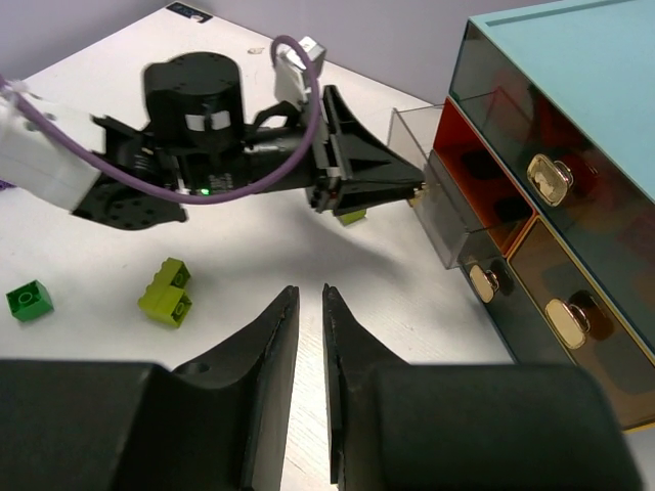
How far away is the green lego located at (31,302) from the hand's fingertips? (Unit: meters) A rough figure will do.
~0.42m
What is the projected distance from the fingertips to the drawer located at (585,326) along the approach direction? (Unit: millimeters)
~64mm
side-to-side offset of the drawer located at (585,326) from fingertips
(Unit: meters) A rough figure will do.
right by 0.20m
